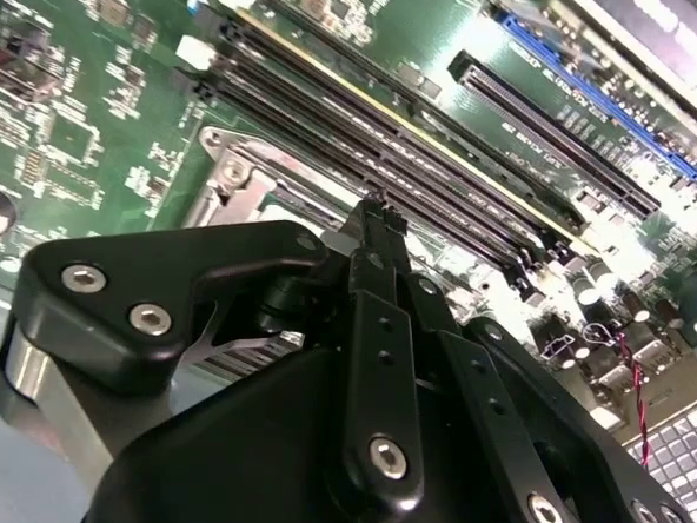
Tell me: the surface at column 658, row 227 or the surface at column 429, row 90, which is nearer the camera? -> The surface at column 429, row 90.
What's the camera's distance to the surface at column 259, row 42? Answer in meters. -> 0.145 m.
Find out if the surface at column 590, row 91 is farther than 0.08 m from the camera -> Yes.
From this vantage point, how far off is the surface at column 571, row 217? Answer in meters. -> 0.169 m.
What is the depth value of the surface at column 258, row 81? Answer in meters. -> 0.151 m.
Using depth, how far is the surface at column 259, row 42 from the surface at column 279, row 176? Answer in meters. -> 0.046 m.
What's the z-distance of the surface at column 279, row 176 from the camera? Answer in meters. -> 0.171 m.
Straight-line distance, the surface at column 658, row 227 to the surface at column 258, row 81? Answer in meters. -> 0.162 m.
